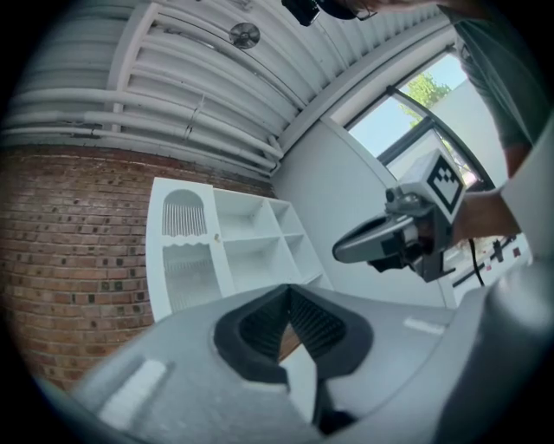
Depth of the door at (x=187, y=251) from the viewer (centimeters)? A rough figure will do. Spell it out. -> Forty-four centimetres.
In this photo, does the point at (x=247, y=207) lie less than 48 centimetres from the point the shot was taken from? -> No.
Which of these is closer to the viewer: the point at (x=196, y=222) or the point at (x=311, y=196)? -> The point at (x=196, y=222).
camera distance: the point at (x=356, y=217) less than the point at (x=305, y=160)? -> Yes.
Check whether the point at (x=351, y=147) lies at a greater depth than the point at (x=307, y=149). -> No.
What's the straight distance from the door at (x=187, y=251) over to the point at (x=356, y=217) (centimeters)? A rough figure will do. Spell it out. -> One hundred twenty-one centimetres.
